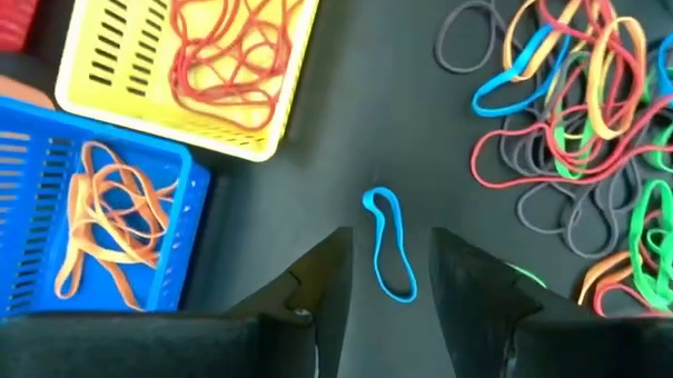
Along the approach axis only, how far from the fingertips to the blue basket at [32, 189]?
[a] 0.179 meters [b] 0.100 meters
[b] 0.100 meters
Determine the axial distance between the fingertips and the yellow basket at [146, 60].
[a] 0.291 meters [b] 0.135 meters
[b] 0.135 meters
How much do the fingers need to go left or right to get in line with the yellow basket at [146, 60]?
[a] right by 0.142 meters [b] left by 0.142 meters
[b] left by 0.142 meters
What left-right shift would put the TCP in line with the blue basket at [32, 189]?
[a] left by 0.204 meters [b] right by 0.204 meters
[a] left by 0.204 meters
